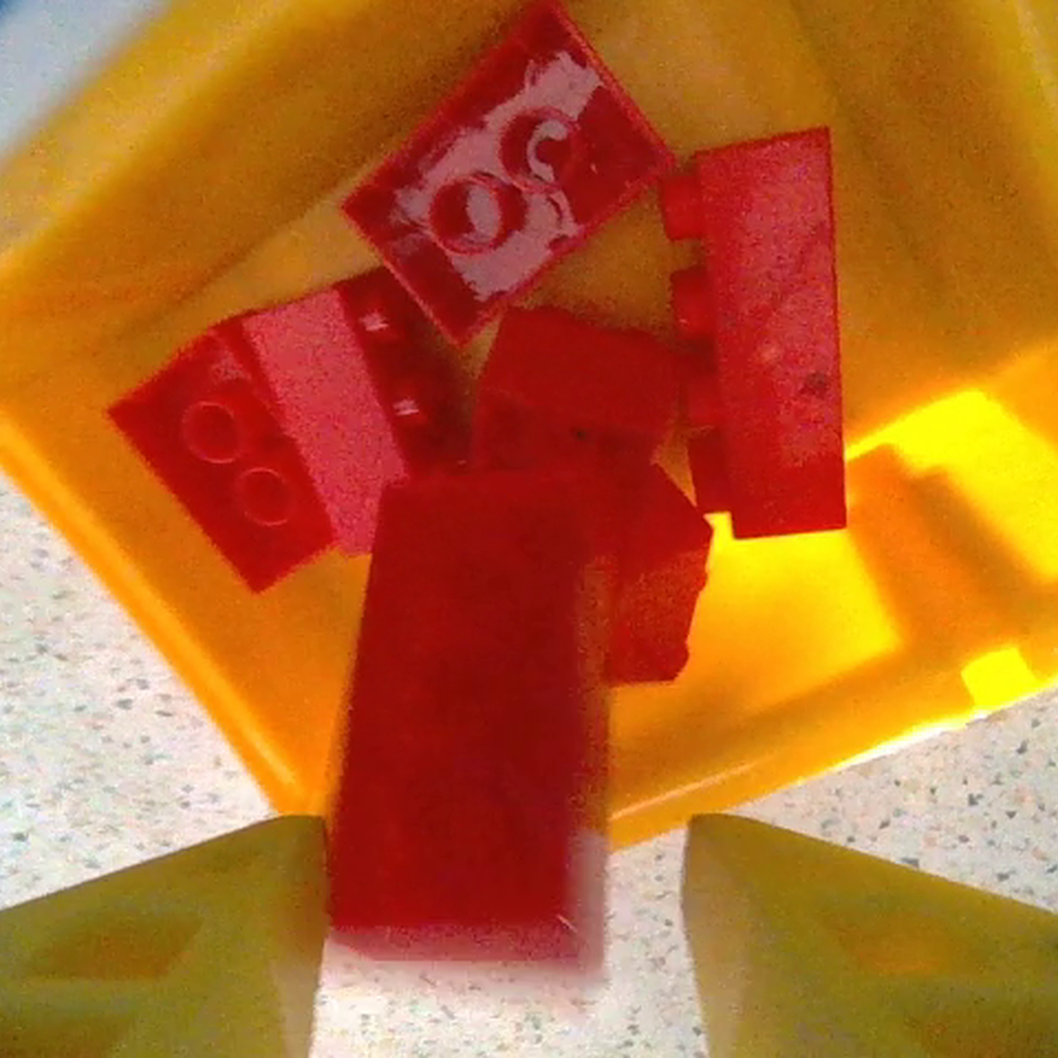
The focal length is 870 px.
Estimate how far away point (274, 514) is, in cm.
17.4
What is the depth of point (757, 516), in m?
0.145
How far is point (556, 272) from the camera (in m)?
0.166
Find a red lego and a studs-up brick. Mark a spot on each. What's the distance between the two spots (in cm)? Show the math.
Red lego: pixel (541, 148), depth ≈ 13.8 cm
Studs-up brick: pixel (468, 854), depth ≈ 9.3 cm
Difference in the image plane ≈ 9.7 cm
Depth difference = 13.8 - 9.3 = 4.5 cm
Straight-line distance = √(difference in the image plane² + depth difference²) = √(9.7² + 4.5²) = 10.7 cm
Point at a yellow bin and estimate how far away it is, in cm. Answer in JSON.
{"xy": [1010, 556], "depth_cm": 11.4}
